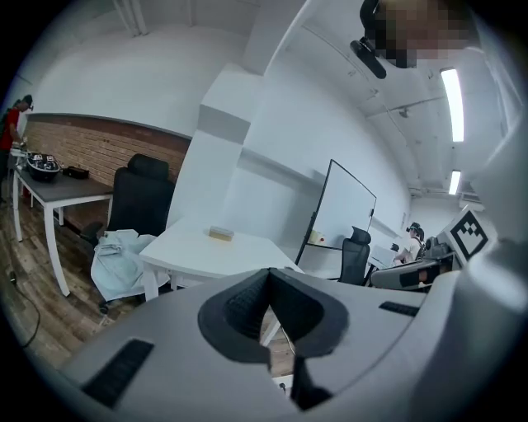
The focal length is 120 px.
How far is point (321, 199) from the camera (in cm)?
113.4
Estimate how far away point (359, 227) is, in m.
1.463
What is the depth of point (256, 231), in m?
1.290
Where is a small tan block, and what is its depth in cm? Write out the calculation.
Pixel: (220, 236)
Edge pixels: (208, 230), (232, 236)
Size in the image = sqrt((232 - 208)^2 + (236 - 230)^2) = 25 px
Physical size ≈ 15.7 cm
Depth = focal length * physical size / size in the image = 120 * 15.7 / 25 = 75.4 cm
